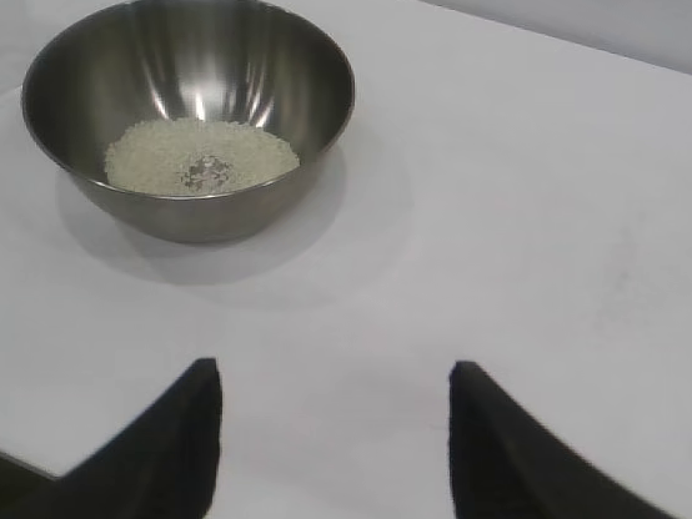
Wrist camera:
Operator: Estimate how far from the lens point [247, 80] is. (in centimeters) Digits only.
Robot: 50.4
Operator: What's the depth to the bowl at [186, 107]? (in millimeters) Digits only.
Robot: 505
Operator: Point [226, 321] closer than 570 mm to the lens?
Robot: yes
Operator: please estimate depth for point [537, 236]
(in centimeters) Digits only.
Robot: 46.8
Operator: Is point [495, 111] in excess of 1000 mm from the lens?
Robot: no
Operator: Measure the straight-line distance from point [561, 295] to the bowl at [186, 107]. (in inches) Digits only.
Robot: 12.4
